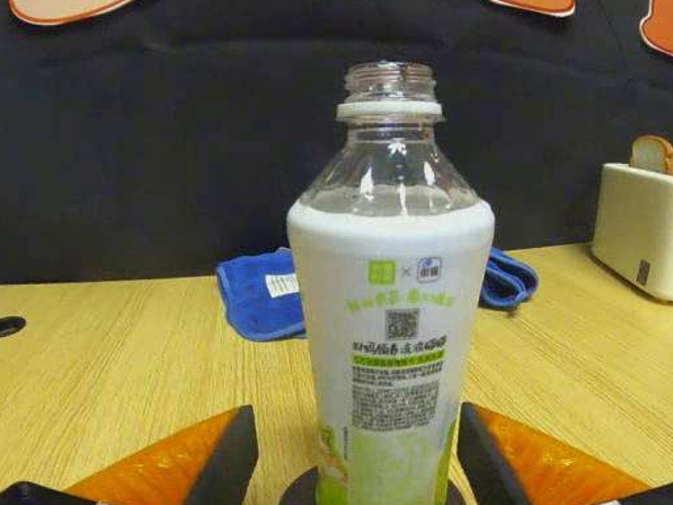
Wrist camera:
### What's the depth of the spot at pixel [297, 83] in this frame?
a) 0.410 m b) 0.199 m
a

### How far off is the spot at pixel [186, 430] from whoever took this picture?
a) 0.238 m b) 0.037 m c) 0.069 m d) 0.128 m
d

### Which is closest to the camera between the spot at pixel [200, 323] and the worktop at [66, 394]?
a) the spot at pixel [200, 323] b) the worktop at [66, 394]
b

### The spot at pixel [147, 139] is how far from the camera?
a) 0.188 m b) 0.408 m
b

